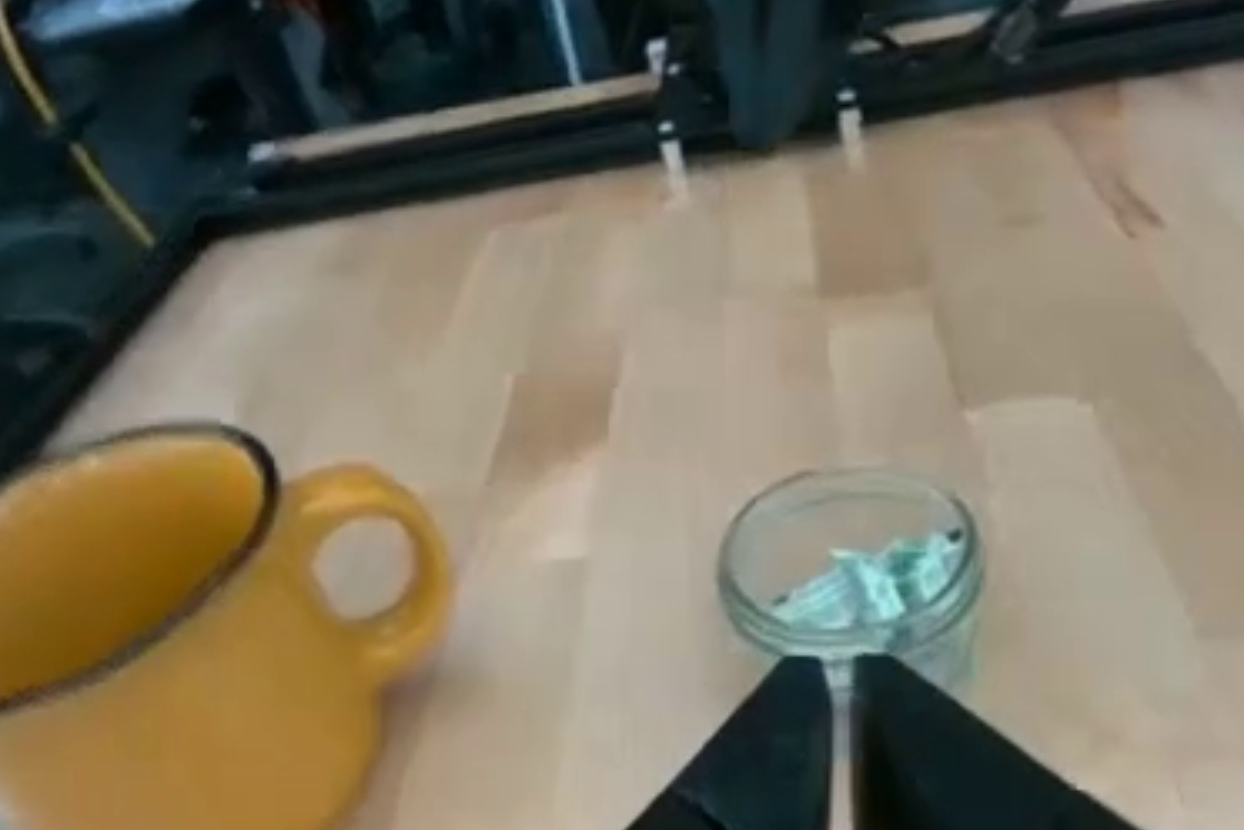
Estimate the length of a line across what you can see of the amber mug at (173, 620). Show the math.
Physical span ≈ 10.9 cm
Edges: (21, 824), (280, 479)
Span in pixels = √((280 - 21)² + (824 - 479)²) = 431 px
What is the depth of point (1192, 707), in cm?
30.1
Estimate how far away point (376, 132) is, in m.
0.800
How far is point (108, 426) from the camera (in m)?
0.549
